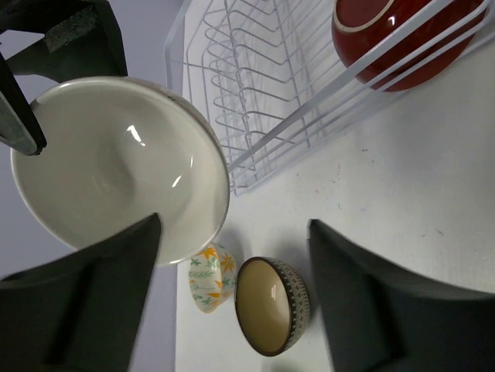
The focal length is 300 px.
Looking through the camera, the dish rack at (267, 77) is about 0.47 metres away.
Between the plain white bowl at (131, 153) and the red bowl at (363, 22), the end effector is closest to the plain white bowl.
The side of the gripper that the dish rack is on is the right.
